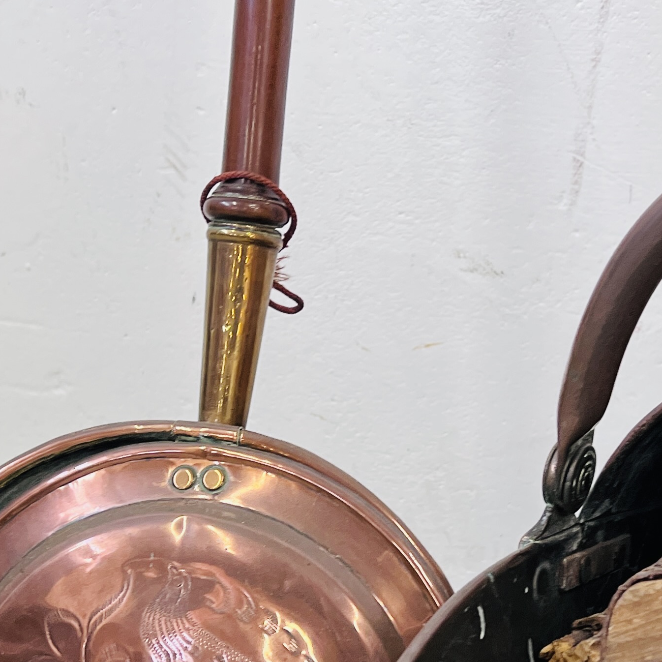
approx. length of the brass ferrule on handle at pixel (234,314) (inches): 4
